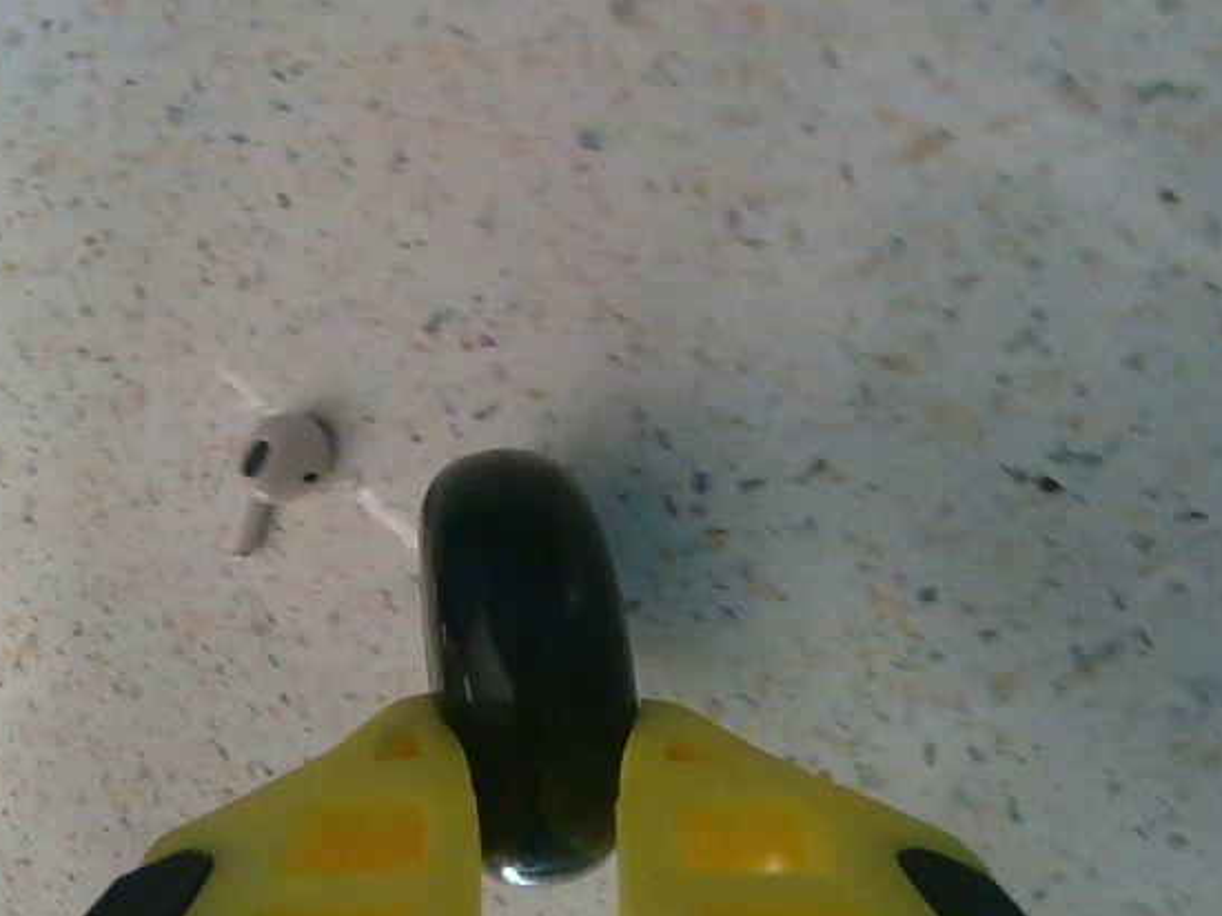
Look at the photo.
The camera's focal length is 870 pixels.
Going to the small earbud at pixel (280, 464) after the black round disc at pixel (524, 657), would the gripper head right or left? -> Left.
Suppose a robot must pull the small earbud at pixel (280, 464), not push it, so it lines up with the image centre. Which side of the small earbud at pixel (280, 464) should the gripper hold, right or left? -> Right.
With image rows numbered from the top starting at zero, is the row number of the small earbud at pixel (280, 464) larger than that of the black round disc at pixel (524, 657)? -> No.
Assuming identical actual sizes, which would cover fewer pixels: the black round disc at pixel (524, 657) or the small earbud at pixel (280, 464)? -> The small earbud.
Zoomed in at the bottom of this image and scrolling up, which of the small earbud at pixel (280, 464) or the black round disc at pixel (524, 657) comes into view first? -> The black round disc.
